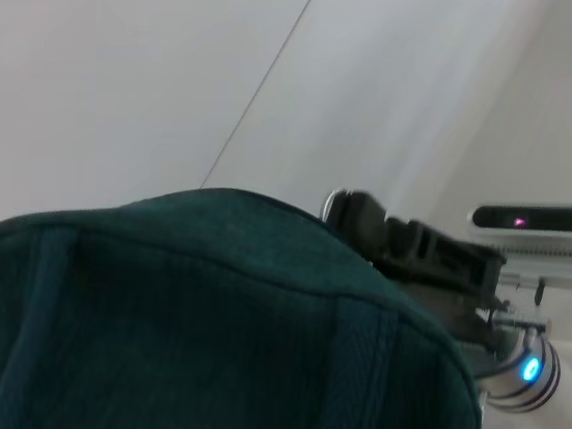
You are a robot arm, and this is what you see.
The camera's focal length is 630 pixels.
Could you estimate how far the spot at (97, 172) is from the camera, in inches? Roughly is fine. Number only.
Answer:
21
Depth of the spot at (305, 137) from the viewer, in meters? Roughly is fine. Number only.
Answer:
0.85
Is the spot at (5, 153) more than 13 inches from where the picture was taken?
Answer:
yes
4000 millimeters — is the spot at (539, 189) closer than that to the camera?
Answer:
yes
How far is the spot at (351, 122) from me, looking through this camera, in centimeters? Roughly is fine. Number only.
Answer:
96
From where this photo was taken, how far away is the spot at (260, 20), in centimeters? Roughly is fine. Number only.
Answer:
63
